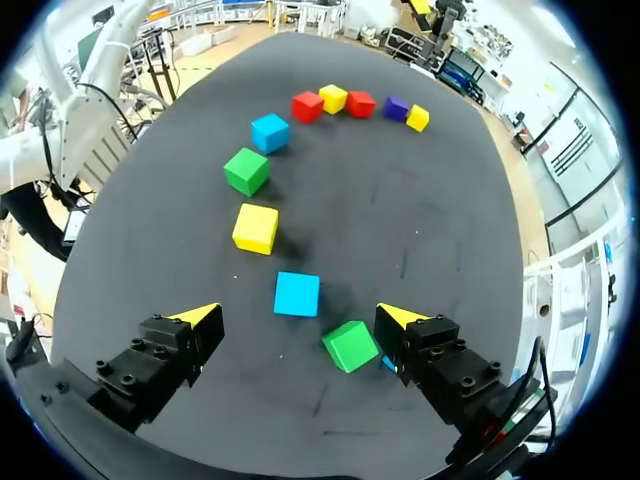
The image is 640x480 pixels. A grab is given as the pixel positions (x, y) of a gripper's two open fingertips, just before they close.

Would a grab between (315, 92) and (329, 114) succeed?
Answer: No

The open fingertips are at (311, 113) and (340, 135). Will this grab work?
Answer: No

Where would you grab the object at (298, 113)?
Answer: [[282, 102], [327, 125]]

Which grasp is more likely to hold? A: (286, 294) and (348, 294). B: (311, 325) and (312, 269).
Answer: B

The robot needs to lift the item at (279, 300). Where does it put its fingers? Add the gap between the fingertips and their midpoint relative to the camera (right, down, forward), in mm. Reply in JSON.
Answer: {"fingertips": [[262, 292], [326, 297]], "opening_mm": 52, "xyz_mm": [-9, 51, 166]}

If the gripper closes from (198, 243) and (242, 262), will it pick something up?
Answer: No

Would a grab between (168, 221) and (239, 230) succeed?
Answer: No

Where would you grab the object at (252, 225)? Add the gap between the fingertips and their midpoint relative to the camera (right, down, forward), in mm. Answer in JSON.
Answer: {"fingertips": [[229, 228], [287, 240]], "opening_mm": 52, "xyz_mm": [-42, 1, 181]}

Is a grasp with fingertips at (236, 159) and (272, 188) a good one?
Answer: Yes

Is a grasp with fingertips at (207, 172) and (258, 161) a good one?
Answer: No

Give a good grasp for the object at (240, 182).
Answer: [[207, 178], [290, 178]]

